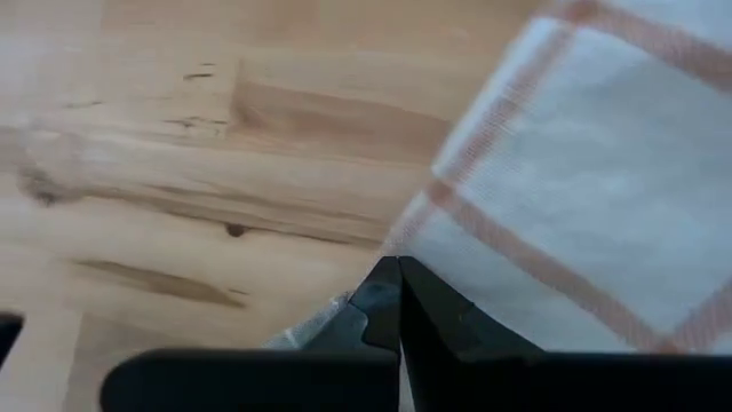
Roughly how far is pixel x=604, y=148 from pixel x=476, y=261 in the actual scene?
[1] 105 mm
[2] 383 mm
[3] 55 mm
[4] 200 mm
[3]
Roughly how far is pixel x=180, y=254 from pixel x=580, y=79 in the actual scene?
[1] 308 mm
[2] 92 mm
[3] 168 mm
[3]
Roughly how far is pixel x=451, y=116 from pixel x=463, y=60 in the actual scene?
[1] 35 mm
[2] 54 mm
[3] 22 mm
[3]
